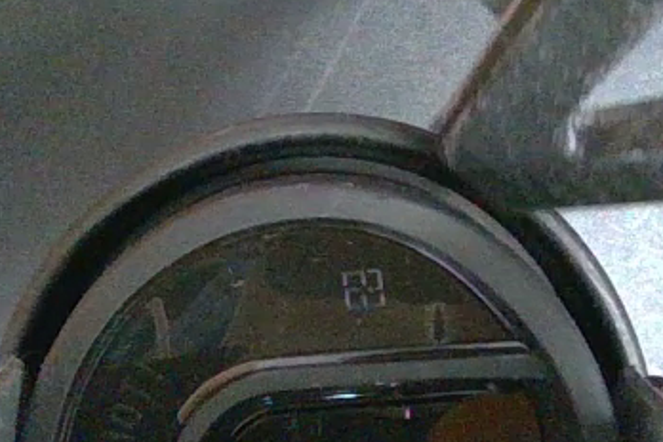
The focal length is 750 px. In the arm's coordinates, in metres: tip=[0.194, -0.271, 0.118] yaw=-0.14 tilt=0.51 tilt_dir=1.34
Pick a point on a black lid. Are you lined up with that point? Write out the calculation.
Black lid: at (319, 437)
Going straight down, the gripper lands at: (326, 412)
Offset right in the picture ≈ -0.002 m
Offset up in the picture ≈ -0.002 m
Picture right, in the arm's axes = (cos(yaw), sin(yaw)) = (cos(-0.14), sin(-0.14)) = (0.990, -0.140)
Picture up, in the arm's axes = (-sin(yaw), cos(yaw)) = (0.140, 0.990)
Move = offset right × picture right + offset up × picture up = -0.002 × (0.990, -0.140) + (-0.002) × (0.140, 0.990) = (-0.002, -0.002) m
Goal = tip + move = (0.194, -0.271) + (-0.002, -0.002) = (0.192, -0.273) m
Distance to move = √((-0.002)² + (-0.002)²) = 0.003 m
Lined up (within 0.02 m)? 0.003 < 0.02, so yes
